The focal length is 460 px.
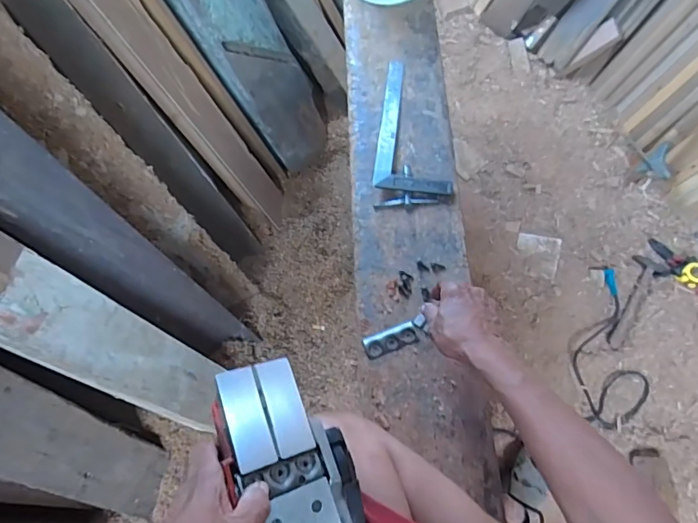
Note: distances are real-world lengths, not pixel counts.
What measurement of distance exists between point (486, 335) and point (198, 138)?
0.84 meters

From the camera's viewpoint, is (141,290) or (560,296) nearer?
(141,290)

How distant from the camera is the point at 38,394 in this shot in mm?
677

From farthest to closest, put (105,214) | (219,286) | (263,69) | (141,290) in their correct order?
1. (263,69)
2. (219,286)
3. (141,290)
4. (105,214)

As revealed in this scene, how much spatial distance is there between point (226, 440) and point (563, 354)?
106.9 cm

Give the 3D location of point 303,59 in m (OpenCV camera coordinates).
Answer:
(-0.135, -0.601, 1.383)

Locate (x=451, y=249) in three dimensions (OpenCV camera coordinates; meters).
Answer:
(0.162, -0.019, 0.728)

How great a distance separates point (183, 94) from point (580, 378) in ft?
3.91

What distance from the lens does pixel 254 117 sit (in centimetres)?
122.8

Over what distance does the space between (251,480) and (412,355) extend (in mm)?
319

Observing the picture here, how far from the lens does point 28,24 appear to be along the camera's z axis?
79.7 cm

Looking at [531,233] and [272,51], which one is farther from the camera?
[531,233]

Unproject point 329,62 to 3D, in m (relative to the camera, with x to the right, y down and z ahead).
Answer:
(-0.057, -0.594, 1.388)

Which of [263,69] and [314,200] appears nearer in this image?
[263,69]

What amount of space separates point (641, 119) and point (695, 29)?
256 millimetres

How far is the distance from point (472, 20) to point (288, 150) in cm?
83.6

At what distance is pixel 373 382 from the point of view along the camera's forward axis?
2.151 feet

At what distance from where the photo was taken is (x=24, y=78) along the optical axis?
0.69m

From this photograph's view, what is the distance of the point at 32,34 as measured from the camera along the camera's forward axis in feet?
2.64

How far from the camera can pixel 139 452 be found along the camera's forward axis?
0.86 m

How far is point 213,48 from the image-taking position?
1061mm

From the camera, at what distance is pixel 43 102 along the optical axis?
720 mm

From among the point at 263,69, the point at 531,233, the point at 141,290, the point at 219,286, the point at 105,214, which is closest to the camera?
the point at 105,214
